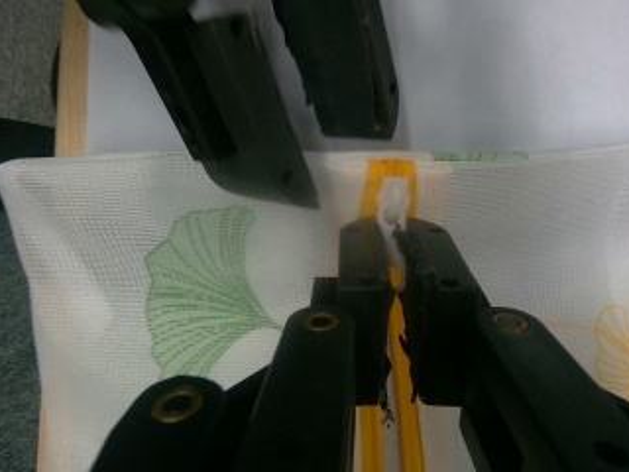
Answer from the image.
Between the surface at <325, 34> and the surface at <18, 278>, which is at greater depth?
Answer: surface at <18, 278>
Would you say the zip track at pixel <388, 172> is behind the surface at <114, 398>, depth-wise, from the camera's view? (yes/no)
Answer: No.
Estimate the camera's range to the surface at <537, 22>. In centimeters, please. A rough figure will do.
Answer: 14
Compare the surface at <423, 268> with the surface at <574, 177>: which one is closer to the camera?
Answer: surface at <423, 268>
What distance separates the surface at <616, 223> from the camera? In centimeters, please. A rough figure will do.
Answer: 13
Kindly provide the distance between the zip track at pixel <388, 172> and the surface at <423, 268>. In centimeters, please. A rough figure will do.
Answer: 3
